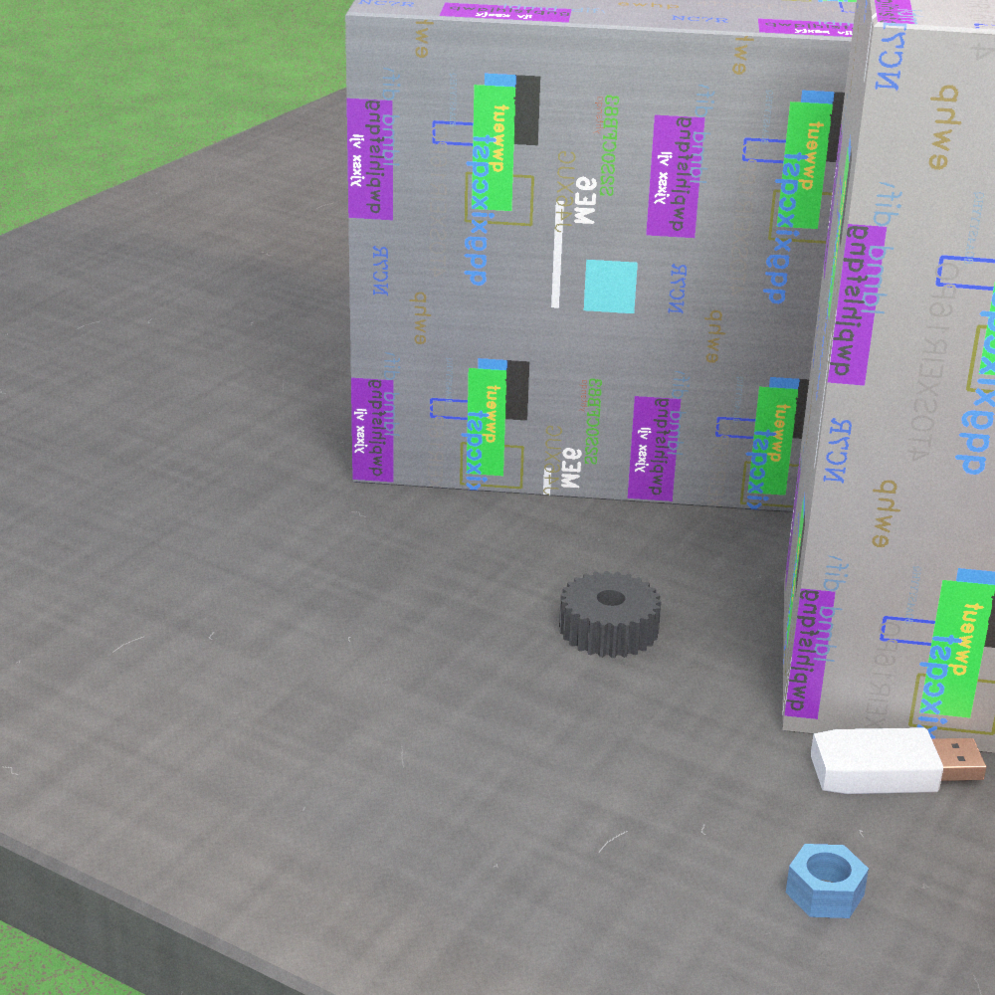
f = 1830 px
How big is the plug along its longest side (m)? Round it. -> 0.04 m.
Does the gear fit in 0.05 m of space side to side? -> Yes.
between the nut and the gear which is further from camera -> The gear.
